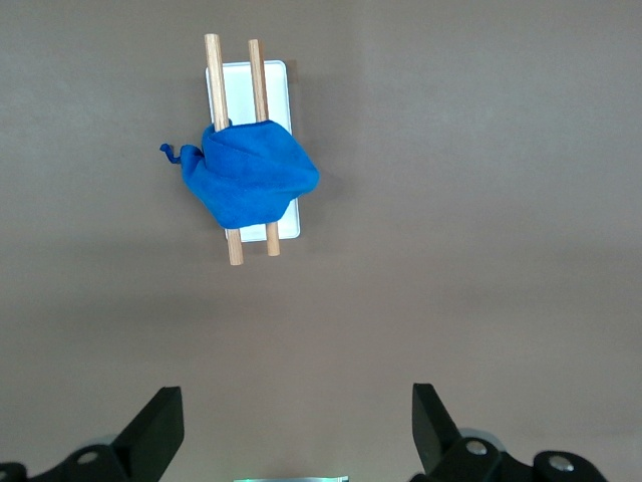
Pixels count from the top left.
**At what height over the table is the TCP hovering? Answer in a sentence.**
The fingertips are 40.9 cm off the table.

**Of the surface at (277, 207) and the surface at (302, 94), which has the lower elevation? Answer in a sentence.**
Of the surface at (277, 207) and the surface at (302, 94), the surface at (302, 94) is lower.

